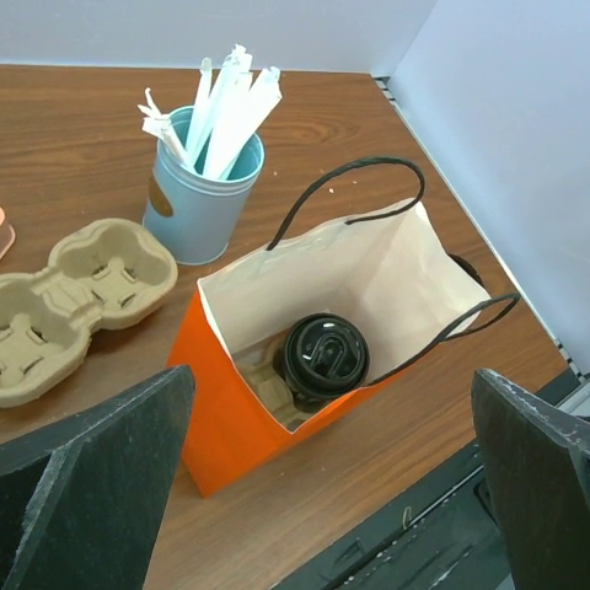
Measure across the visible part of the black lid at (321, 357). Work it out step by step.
Actual span ≈ 8.6 cm
Opposite edges: (283, 357), (368, 357)
Span in pixels = 368 − 283 = 85 px
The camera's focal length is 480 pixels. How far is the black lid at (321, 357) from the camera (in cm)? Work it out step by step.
Depth = focal length × actual span / span in pixels = 480 × 8.6 / 85 = 48.6 cm
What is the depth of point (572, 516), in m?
0.081
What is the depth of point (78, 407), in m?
0.460
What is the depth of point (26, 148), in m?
0.563
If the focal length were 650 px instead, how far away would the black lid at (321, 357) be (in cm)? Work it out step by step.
Depth = focal length × actual span / span in pixels = 650 × 8.6 / 85 = 65.8 cm
